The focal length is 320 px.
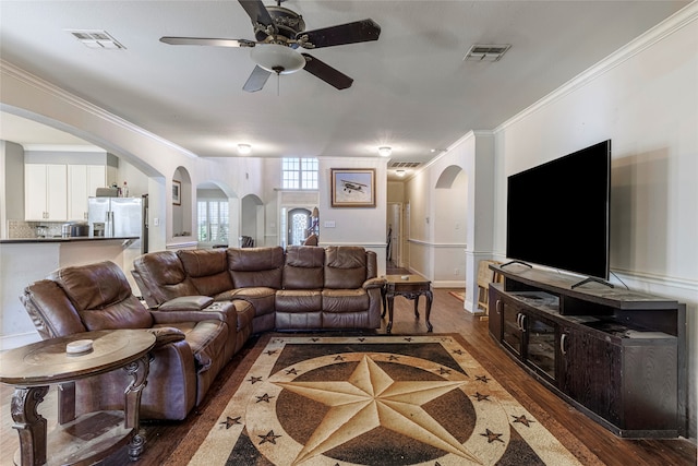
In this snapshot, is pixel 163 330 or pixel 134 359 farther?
pixel 163 330

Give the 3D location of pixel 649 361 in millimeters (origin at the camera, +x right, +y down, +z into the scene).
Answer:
(1796, 769, 1894)

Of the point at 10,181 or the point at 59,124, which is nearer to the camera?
the point at 59,124

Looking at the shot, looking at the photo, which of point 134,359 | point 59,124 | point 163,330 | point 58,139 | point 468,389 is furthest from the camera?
point 58,139

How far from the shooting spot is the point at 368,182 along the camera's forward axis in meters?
6.34

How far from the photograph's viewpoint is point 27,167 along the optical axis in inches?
234

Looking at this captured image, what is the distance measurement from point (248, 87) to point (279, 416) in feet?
7.93

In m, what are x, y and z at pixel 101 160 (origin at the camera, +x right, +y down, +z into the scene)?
(-4.81, -1.40, 6.17)

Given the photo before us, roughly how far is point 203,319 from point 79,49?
237 centimetres

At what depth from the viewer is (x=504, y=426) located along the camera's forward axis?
6.66 ft

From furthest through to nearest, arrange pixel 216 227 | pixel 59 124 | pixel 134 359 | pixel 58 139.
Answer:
pixel 216 227, pixel 58 139, pixel 59 124, pixel 134 359

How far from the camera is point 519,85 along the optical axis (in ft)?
10.0

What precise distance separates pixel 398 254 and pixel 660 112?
318 inches

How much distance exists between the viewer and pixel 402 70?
2752 millimetres

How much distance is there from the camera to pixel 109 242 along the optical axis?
14.9 feet

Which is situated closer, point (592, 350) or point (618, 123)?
point (592, 350)

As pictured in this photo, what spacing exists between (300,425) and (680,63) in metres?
3.40

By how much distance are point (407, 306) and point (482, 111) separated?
9.81ft

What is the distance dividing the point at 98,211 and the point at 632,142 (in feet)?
24.1

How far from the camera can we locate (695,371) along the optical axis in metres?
1.95

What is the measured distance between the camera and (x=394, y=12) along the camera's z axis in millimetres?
1999

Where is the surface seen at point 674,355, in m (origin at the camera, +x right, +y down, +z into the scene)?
(1.96, 0.73, 1.90)

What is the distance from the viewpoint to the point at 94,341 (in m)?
1.78
